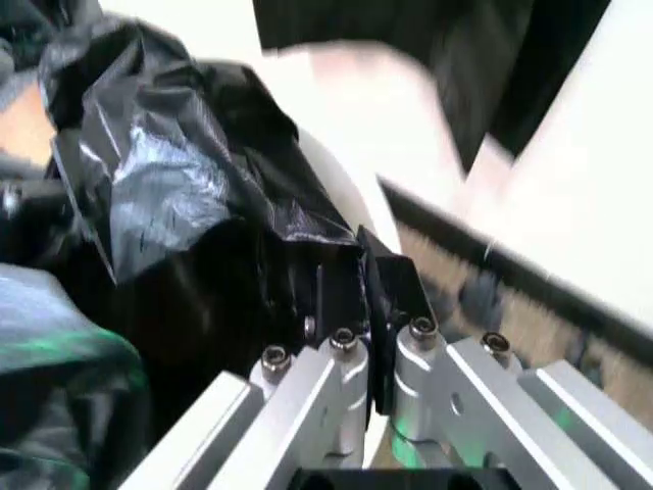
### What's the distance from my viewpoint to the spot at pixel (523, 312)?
19.2in

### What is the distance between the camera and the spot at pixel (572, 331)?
18.6in

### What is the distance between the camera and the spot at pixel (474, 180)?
16.9in

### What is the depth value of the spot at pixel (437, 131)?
16.5in

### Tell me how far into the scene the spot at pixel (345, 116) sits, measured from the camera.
19.5in

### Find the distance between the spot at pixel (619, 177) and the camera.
12.7in

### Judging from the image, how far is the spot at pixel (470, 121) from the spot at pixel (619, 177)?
6.1in

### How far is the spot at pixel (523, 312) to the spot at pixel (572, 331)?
2.6in

